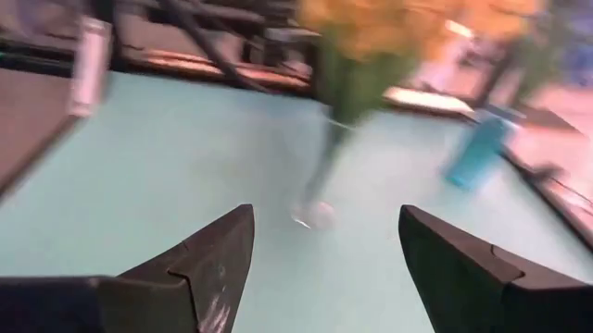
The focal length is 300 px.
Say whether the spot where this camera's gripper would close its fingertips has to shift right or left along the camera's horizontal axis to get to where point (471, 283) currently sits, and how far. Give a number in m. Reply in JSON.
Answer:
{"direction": "right", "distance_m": 0.028}

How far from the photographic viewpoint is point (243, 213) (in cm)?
9.7

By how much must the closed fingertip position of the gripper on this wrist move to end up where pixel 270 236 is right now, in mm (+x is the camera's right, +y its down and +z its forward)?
(-46, 60, 233)

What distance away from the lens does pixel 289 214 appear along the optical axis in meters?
0.373

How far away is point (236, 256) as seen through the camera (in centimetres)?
8.6

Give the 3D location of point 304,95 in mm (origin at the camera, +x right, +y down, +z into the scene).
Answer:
(6, -145, 601)

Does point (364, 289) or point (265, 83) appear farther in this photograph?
point (265, 83)

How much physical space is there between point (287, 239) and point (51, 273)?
224 millimetres

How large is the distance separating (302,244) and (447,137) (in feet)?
1.373

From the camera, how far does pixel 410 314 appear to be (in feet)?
0.987

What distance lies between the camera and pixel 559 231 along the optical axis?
0.441 m

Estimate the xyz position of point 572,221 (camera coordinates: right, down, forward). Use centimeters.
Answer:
(41.4, 8.2, 45.3)

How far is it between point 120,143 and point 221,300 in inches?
16.13

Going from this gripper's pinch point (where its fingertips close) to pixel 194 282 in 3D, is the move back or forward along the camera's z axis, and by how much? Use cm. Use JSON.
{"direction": "back", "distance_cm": 4.9}

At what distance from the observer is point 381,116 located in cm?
61.4

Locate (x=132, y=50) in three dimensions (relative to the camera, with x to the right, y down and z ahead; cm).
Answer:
(-29.6, -20.6, 51.8)

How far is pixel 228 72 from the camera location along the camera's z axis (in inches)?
20.82

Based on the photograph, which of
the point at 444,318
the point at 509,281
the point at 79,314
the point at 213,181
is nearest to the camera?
the point at 79,314

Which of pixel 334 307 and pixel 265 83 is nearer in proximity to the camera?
pixel 334 307

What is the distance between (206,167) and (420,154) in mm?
363

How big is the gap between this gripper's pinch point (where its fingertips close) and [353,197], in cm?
31.5

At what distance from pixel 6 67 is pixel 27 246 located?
0.430 meters

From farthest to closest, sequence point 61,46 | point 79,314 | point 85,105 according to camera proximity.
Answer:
point 61,46
point 85,105
point 79,314

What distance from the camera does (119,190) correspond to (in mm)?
352

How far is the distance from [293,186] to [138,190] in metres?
0.192

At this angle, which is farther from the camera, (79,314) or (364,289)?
(364,289)

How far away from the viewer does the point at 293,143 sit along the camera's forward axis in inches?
19.08
